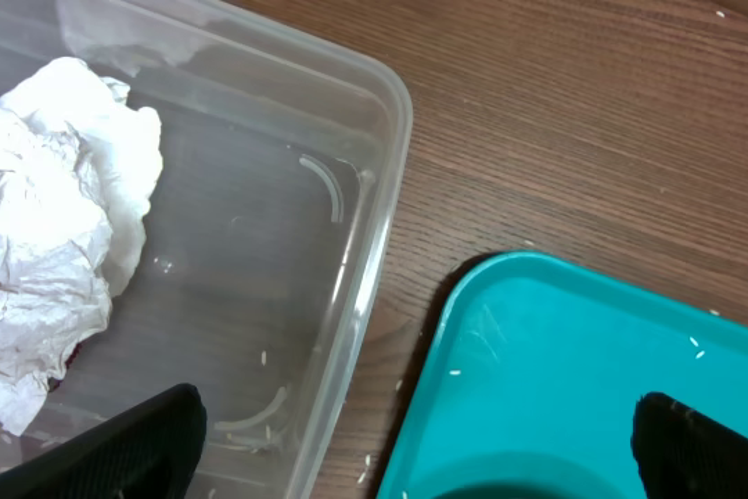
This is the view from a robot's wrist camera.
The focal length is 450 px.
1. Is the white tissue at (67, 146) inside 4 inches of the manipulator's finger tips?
No.
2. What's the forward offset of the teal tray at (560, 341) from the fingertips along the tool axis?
5.6 inches.
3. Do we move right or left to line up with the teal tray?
Right.
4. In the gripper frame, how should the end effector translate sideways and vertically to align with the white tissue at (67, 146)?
Left by 5.8 inches; up by 1.2 inches.
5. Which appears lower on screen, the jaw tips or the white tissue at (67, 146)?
The jaw tips.
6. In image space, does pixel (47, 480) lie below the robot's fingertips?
Yes.
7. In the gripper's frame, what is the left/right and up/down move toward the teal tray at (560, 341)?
Right by 3.2 inches; down by 3.5 inches.
